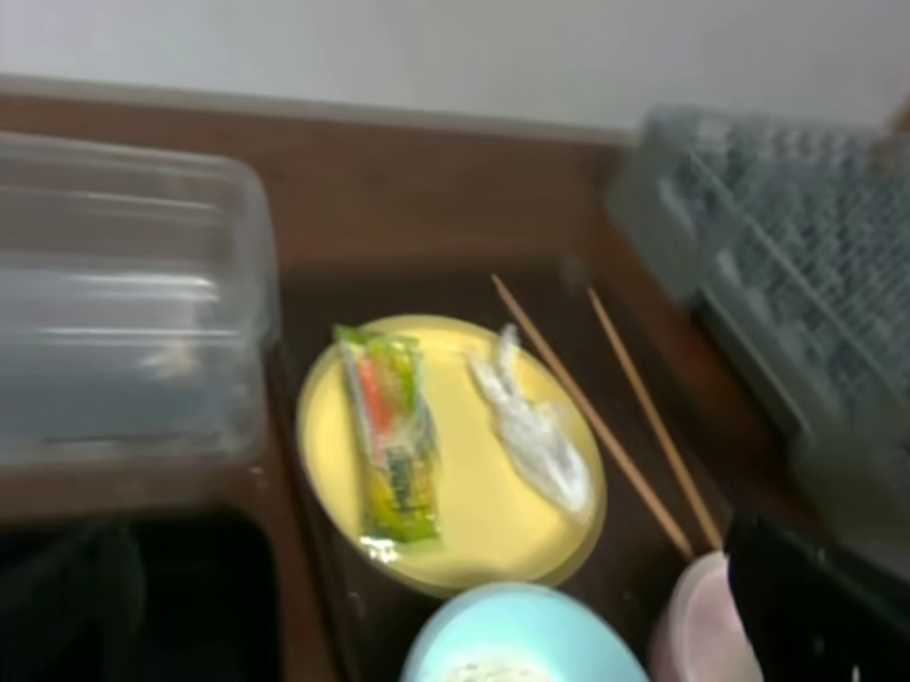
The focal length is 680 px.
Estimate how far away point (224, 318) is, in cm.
41.8
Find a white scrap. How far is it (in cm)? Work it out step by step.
Location: (545, 459)
Endpoints: (495, 358), (578, 520)
Size in pixels = sqrt((578 - 495)^2 + (520 - 358)^2) = 182 px
Physical size: about 11.7 cm
Distance = focal length * physical size / size in pixels = 680 * 11.7 / 182 = 43.7 cm
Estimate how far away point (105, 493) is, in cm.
33.6
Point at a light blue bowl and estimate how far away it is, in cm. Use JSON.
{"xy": [518, 620], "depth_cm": 32.0}
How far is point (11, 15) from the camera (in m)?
0.499
